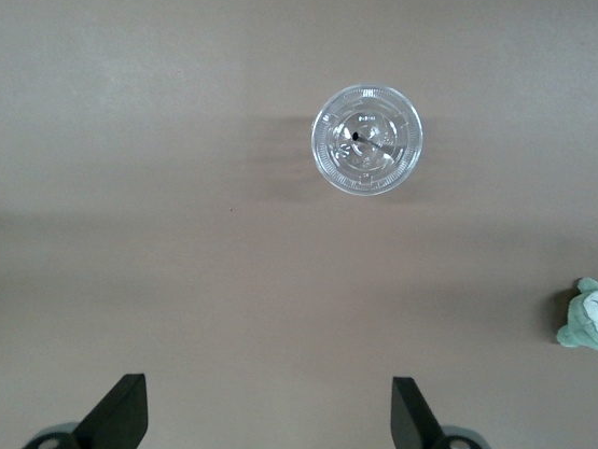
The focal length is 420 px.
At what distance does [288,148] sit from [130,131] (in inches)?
7.83

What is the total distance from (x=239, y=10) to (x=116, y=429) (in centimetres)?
48.0

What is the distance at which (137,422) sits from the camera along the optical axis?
0.142 meters

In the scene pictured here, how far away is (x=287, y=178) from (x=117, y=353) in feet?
1.154

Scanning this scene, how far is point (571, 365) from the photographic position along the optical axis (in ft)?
1.834

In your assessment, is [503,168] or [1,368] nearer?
[503,168]

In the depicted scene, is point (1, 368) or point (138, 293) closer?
point (138, 293)

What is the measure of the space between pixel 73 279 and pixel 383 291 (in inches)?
16.65

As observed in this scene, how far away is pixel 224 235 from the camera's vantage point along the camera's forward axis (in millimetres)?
547

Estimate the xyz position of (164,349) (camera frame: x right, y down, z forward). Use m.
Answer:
(-0.191, 0.178, 0.587)

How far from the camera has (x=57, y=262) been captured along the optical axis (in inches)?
22.35

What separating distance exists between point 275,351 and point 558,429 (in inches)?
16.52

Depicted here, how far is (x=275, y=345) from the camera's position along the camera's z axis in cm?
57.6

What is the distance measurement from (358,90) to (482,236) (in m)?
0.279

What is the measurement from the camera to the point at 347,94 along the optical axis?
1.197 ft

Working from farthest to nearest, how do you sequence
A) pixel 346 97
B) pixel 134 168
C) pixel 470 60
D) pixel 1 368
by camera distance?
pixel 1 368, pixel 134 168, pixel 470 60, pixel 346 97

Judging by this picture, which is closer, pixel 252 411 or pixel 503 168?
pixel 503 168

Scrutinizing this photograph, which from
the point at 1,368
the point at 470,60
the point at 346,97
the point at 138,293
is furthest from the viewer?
the point at 1,368

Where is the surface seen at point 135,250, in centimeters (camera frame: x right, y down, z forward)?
(-21.9, 3.5, 55.8)

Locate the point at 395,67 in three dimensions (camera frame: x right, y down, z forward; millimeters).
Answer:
(114, -185, 493)

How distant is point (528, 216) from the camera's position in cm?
52.1

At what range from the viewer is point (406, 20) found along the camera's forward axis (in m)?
0.482

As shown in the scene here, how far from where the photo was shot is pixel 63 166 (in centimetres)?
53.9
